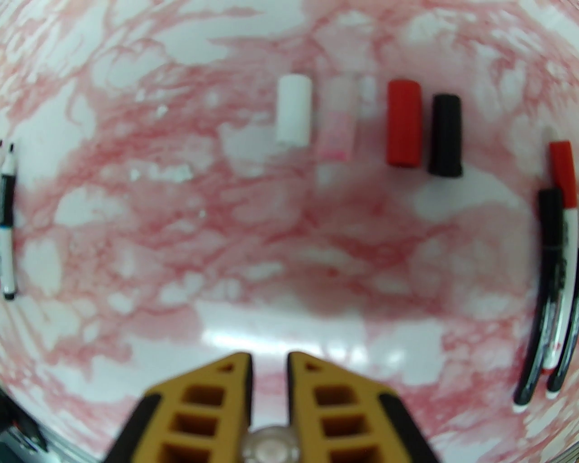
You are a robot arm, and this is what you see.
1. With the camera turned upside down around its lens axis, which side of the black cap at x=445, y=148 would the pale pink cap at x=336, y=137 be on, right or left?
Right
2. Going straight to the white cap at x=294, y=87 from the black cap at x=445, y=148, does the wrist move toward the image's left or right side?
Left
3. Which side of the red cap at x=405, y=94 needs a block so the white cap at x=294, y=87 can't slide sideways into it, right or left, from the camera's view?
Left
